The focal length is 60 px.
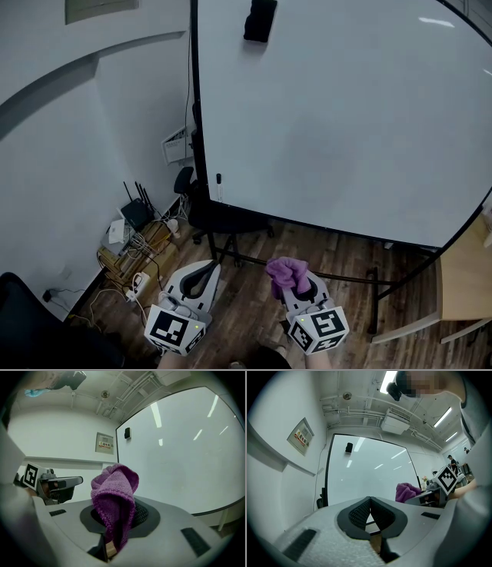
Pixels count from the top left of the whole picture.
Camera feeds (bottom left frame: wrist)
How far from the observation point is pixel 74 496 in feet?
2.802

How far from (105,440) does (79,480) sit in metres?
1.453

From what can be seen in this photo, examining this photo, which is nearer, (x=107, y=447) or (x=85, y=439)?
(x=85, y=439)

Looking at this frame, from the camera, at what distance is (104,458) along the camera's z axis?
1239 mm

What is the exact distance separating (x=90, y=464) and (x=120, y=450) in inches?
35.59

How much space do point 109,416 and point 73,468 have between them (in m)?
1.890

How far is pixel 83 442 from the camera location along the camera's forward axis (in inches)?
40.12

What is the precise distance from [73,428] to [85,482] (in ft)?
3.951

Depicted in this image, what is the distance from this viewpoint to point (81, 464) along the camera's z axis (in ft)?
3.502

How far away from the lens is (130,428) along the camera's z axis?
502mm

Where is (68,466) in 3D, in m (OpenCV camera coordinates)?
(-1.025, -0.017, 0.905)

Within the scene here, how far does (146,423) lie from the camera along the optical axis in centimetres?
38.2

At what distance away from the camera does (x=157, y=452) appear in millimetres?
325

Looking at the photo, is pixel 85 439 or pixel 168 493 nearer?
pixel 168 493

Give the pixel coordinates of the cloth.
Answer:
[115,494]

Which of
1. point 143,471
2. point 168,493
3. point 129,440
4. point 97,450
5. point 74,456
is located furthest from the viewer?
point 97,450

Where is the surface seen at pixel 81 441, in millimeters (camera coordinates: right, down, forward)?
(-813, -526, 1006)

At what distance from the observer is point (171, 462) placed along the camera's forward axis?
266 mm
